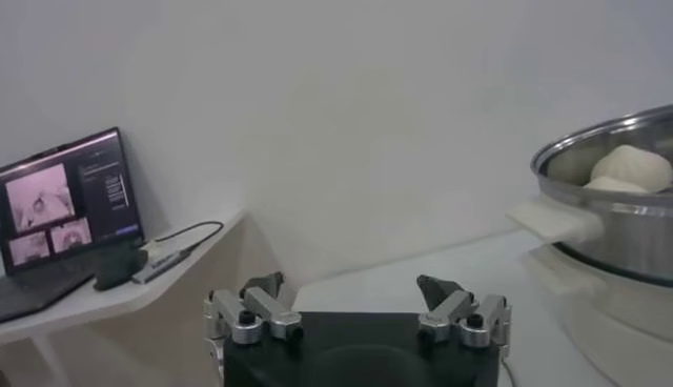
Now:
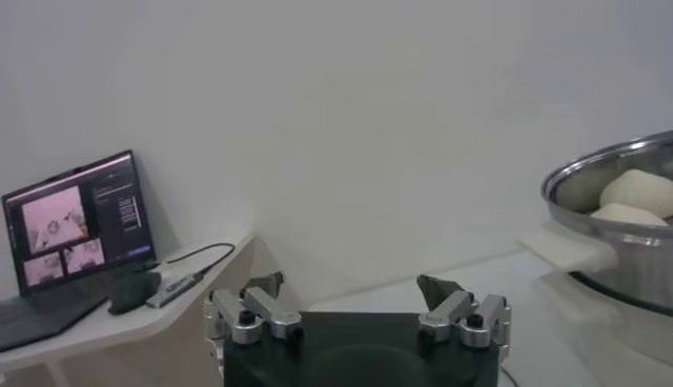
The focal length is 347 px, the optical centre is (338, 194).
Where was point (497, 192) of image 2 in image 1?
[489, 173]
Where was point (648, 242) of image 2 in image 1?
[636, 211]
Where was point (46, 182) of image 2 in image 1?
[30, 160]
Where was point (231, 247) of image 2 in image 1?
[220, 225]
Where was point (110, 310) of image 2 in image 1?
[96, 286]
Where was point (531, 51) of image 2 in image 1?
[526, 27]
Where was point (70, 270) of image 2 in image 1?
[57, 249]
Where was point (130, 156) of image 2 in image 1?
[117, 133]
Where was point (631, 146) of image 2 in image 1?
[623, 122]
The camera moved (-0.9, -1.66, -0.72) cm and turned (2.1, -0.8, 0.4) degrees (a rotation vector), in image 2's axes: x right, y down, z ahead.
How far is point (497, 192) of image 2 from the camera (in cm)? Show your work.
Same point in image 1: (489, 173)
Lens distortion: small
Corrected for the turn = (489, 173) rotated by (-2.1, 0.8, -0.4) degrees = (494, 185)
Parallax in y = 185 - 192 = -7 px, too small to triangulate
Depth ≈ 68.0 cm
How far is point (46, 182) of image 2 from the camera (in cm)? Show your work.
Same point in image 1: (30, 160)
Lens distortion: small
Corrected for the turn = (30, 160) rotated by (-2.1, 0.8, -0.4) degrees = (39, 175)
Parallax in x = 39 - 46 = -7 px, too small to triangulate
Depth ≈ 77.6 cm
